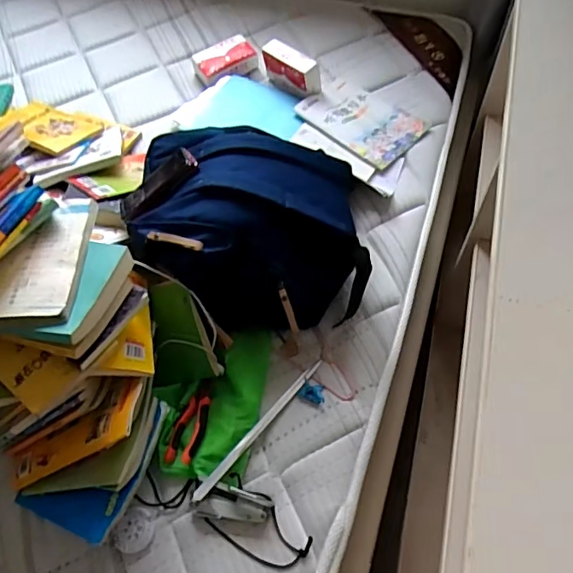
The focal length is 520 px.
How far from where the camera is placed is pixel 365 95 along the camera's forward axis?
1.230m

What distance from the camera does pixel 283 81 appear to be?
123.5 cm

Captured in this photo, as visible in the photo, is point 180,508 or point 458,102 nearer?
point 180,508

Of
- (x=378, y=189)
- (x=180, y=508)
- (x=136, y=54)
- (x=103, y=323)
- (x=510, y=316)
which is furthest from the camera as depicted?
(x=136, y=54)

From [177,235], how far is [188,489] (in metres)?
0.397

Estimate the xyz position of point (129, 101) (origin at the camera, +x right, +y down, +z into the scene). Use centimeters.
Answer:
(-39.6, -46.7, 131.6)

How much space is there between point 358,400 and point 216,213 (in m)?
0.387

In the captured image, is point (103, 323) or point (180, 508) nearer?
point (103, 323)

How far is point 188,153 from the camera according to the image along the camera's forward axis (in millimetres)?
936

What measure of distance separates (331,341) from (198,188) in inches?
13.77

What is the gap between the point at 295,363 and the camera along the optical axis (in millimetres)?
913

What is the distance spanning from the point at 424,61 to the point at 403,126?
245 mm

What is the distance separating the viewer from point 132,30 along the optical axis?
147.1 centimetres

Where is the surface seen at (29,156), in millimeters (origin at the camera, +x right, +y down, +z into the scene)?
(-560, -283, 1138)

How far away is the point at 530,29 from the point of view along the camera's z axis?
79.4cm

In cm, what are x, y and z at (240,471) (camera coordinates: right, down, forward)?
(-7.3, 29.0, 81.6)

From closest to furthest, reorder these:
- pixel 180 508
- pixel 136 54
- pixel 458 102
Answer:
pixel 180 508 → pixel 458 102 → pixel 136 54

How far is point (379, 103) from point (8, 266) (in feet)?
2.847

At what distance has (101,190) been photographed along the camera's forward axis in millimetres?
1007

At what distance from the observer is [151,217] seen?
0.836 meters

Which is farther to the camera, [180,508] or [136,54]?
[136,54]

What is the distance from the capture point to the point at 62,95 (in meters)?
1.344

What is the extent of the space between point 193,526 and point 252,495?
104 mm
